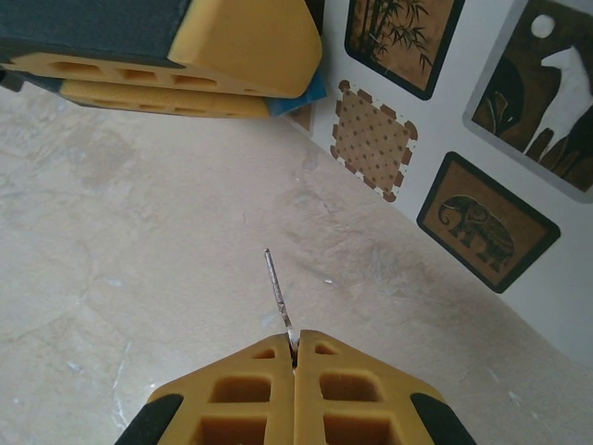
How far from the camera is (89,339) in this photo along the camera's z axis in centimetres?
19.7

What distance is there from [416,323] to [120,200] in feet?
0.617

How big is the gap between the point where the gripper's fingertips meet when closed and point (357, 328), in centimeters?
7.5

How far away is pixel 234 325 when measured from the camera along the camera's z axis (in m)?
0.178

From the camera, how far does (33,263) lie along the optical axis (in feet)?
0.757

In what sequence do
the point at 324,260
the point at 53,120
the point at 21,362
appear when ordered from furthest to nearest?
the point at 53,120, the point at 21,362, the point at 324,260

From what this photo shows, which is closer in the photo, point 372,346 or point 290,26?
point 290,26

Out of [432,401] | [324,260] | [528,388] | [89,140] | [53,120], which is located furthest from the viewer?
[53,120]

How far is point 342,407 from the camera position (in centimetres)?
6.1

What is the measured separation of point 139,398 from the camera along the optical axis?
0.579ft

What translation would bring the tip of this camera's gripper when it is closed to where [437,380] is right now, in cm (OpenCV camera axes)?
(5.7, 3.0, 5.2)

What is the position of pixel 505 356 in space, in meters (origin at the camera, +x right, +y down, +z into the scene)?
(0.083, 0.054, 0.142)

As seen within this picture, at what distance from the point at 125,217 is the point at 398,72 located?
19.3 cm

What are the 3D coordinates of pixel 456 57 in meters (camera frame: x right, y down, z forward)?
(0.032, -0.032, 0.072)

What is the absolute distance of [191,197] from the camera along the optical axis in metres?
0.217

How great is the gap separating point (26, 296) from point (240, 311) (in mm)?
144

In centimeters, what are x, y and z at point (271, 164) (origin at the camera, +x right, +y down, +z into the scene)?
(-1.3, -3.2, 21.0)

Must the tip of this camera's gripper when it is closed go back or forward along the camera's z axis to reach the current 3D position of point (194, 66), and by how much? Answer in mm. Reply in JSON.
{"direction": "back", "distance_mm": 22}

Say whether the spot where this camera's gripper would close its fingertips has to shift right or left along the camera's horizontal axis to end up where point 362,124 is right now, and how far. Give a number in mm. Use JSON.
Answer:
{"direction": "right", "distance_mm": 19}

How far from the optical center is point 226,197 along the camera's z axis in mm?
209

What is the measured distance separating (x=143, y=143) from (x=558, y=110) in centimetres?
23.9

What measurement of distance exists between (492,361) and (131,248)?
0.630ft

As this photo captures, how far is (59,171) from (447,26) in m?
0.273

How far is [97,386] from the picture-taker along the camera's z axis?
7.28 inches

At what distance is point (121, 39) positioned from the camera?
6.7cm

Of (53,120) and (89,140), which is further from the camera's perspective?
(53,120)

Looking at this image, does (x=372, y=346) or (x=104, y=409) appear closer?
(x=372, y=346)
